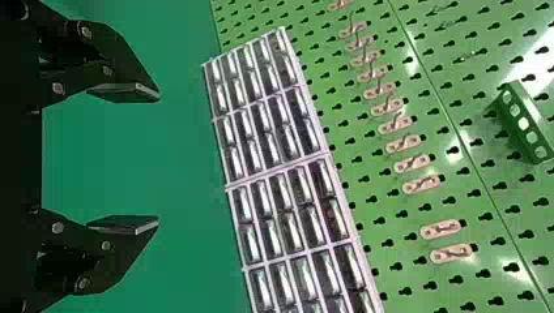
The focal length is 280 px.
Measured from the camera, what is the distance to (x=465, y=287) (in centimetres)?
54.4

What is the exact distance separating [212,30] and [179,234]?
2.269 feet

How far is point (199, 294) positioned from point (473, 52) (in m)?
0.759

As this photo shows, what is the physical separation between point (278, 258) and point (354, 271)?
0.446 feet

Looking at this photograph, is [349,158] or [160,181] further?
[349,158]

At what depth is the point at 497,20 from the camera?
649 millimetres

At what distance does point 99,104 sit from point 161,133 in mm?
110

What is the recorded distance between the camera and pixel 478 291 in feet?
1.760

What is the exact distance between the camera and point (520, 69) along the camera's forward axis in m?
0.608

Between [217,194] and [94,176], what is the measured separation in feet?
0.862

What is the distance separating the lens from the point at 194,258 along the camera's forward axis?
41.6 cm

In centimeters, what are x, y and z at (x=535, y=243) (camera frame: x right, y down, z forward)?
(48.5, 15.9, 52.7)

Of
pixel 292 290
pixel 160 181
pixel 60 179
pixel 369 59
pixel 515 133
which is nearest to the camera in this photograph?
pixel 60 179

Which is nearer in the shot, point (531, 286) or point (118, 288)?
point (118, 288)

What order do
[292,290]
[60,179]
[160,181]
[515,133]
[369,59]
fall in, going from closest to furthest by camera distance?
[60,179]
[160,181]
[292,290]
[515,133]
[369,59]

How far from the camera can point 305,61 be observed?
30.90 inches

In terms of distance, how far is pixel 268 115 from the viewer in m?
0.601

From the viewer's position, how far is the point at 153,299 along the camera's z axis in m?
0.323

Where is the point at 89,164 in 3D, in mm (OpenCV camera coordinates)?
(-205, 6, 304)

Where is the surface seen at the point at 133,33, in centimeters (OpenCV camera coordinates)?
(-24.2, -21.1, 46.8)

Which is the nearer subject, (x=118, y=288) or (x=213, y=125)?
(x=118, y=288)

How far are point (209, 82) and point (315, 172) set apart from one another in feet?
1.106

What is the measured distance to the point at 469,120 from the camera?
0.620 meters
